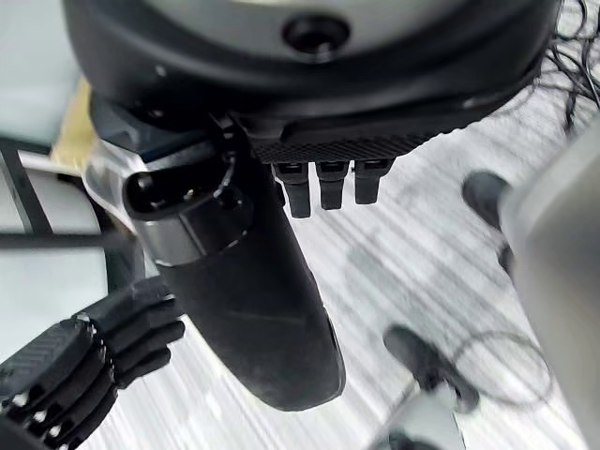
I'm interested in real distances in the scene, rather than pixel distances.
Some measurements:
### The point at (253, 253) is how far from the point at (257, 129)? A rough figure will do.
approx. 3 cm

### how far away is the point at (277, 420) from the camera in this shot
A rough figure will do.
approx. 76 cm

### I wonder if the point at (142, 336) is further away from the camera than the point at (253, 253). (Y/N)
Y

